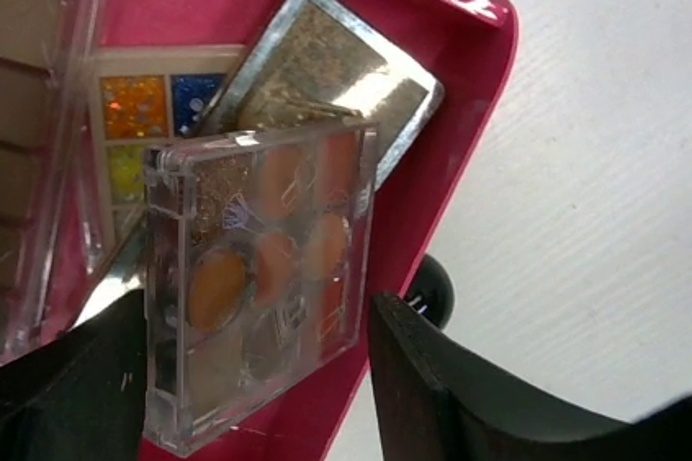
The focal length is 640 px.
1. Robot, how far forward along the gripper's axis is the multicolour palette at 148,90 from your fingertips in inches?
2.5
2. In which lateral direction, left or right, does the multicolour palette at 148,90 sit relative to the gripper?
left
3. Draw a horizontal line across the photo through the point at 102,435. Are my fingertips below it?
no
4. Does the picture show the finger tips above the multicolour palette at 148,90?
no
